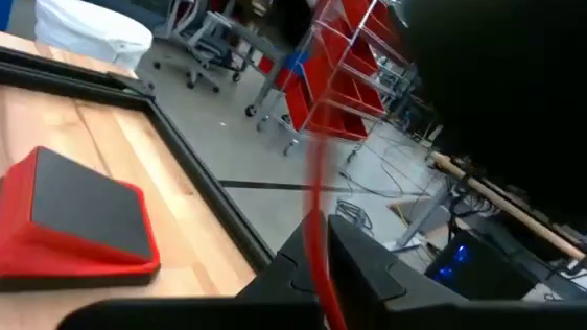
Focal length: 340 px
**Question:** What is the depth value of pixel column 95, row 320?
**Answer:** 0.1ft

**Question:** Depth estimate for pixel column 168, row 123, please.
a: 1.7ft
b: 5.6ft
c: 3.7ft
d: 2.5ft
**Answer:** a: 1.7ft

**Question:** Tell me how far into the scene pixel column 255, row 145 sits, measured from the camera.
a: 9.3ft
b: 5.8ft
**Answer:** a: 9.3ft

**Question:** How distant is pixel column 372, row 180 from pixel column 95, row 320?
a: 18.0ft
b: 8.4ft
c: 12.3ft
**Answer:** c: 12.3ft

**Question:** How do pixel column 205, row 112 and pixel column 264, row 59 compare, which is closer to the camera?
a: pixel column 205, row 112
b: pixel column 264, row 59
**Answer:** a: pixel column 205, row 112

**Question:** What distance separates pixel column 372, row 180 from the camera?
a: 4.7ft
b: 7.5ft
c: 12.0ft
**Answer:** c: 12.0ft

